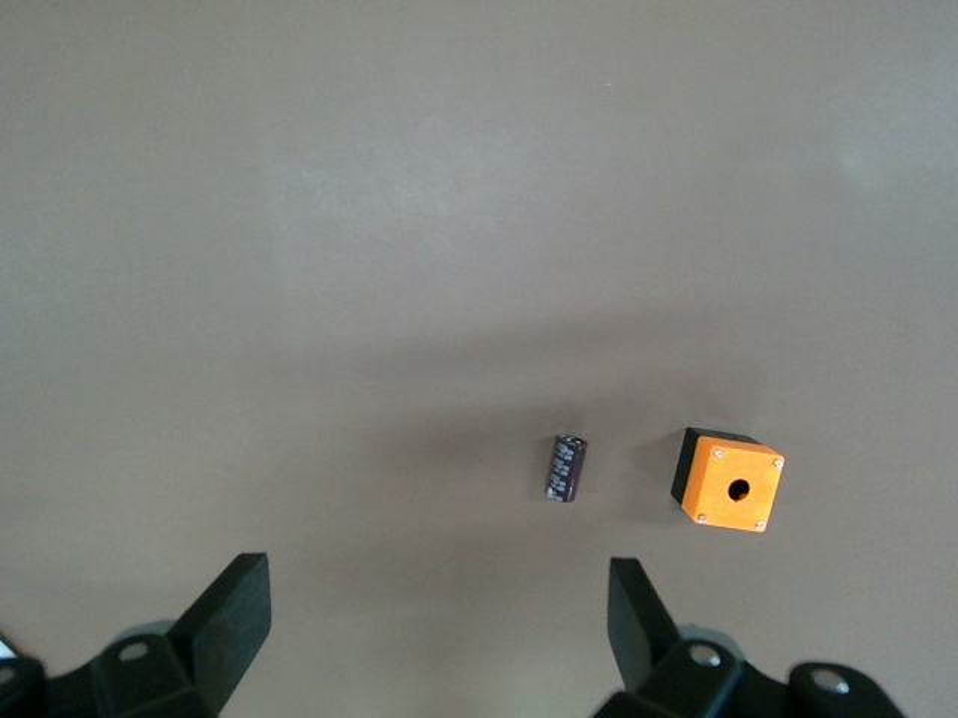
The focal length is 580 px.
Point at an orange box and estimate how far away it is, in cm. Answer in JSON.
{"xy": [726, 471], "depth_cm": 53.7}
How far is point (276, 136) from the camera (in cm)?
52.6
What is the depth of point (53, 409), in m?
0.563
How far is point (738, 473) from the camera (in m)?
0.538
